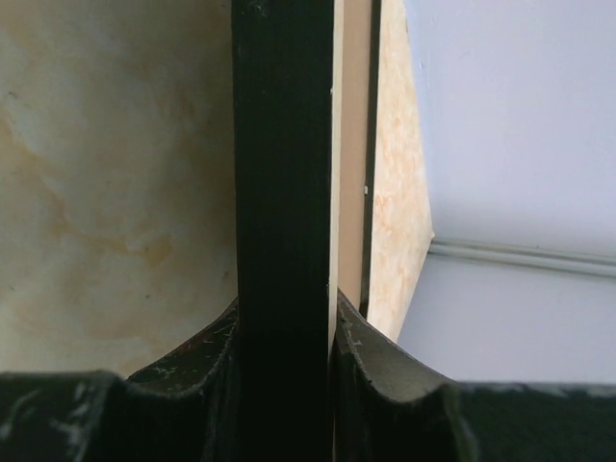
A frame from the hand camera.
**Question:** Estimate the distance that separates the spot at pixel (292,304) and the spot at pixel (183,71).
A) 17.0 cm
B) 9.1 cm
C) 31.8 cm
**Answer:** A

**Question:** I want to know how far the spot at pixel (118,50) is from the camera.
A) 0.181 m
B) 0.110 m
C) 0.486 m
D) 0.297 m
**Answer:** A

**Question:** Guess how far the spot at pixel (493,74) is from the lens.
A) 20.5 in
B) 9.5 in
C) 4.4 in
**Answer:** A

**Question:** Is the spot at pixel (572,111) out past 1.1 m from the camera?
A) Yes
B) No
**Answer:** B

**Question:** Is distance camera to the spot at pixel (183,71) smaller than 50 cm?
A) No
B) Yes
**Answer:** B

